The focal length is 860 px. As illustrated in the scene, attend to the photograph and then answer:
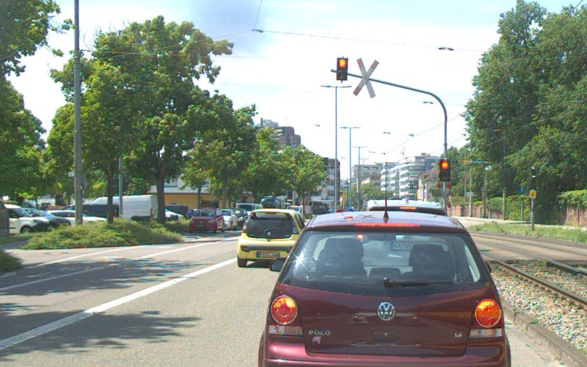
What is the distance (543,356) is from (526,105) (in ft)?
210

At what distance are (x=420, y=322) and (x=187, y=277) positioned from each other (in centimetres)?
1387

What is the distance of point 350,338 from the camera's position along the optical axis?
5100mm

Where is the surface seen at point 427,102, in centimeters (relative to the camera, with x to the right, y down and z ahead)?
(575, -335, 3686)

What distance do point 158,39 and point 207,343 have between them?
139 feet

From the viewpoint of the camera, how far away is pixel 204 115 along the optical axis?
49072 mm

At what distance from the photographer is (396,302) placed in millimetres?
5069

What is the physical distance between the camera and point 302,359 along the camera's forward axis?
518cm

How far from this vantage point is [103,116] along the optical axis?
40723 mm

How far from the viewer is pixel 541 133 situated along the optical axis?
216ft

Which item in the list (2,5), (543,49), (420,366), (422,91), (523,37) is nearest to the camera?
(420,366)

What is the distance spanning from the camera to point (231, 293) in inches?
609

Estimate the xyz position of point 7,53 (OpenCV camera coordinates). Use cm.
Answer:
(-756, -329, 2413)

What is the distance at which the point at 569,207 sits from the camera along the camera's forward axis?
64198 mm

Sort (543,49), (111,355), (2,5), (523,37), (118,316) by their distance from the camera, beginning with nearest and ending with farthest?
1. (111,355)
2. (118,316)
3. (2,5)
4. (543,49)
5. (523,37)

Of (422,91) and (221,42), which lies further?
(221,42)

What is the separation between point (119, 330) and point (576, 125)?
61.4m

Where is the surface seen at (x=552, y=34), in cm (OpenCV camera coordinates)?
(2062, -1141, 6752)

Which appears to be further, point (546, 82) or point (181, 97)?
point (546, 82)

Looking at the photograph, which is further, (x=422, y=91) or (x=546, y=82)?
(x=546, y=82)

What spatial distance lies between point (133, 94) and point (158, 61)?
8568mm

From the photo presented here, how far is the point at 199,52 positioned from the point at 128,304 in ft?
126

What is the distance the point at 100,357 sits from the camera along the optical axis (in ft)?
29.2
